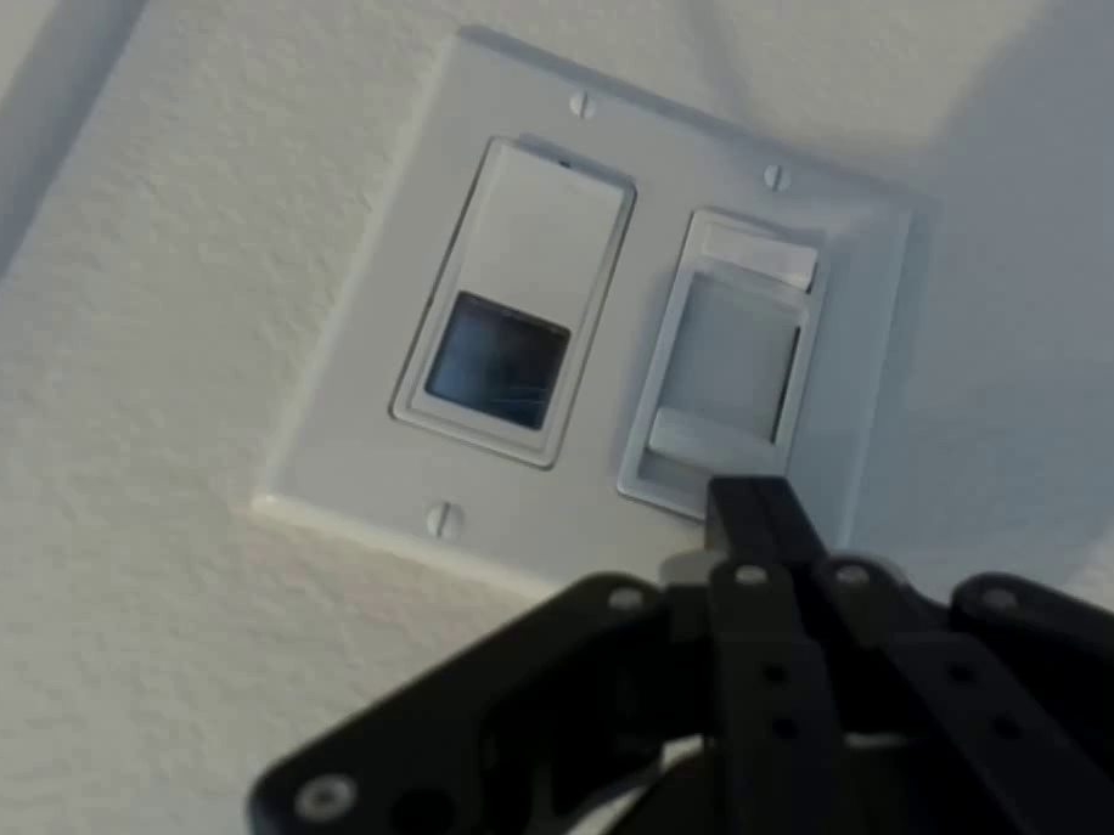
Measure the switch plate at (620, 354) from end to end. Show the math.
True span ~ 11.3 cm
Opposite edges: (355, 262), (859, 459)
Span in pixels = sqrt((859 - 355)**2 + (459 - 262)**2) = 541 px
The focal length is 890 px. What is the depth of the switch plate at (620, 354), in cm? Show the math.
Distance = focal length * true span / span in pixels = 890 * 11.3 / 541 = 18.6 cm
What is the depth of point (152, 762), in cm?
15.2
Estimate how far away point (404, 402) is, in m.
0.173
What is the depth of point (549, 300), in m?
0.184
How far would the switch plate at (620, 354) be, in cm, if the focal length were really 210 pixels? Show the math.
Distance = focal length * true span / span in pixels = 210 * 11.3 / 541 = 4.4 cm
